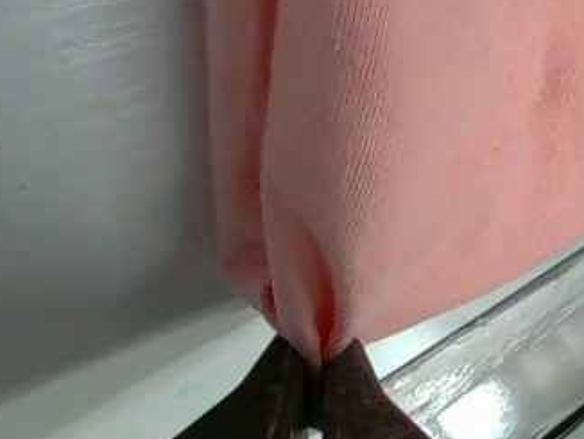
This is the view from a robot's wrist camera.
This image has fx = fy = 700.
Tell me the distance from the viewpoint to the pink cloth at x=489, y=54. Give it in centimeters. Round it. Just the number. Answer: 12
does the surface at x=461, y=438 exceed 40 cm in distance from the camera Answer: yes
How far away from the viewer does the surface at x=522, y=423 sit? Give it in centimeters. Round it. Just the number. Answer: 65
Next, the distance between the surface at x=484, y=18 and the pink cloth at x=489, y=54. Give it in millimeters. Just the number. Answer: 8
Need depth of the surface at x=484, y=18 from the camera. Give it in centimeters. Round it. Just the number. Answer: 11
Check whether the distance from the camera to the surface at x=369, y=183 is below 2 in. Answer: no
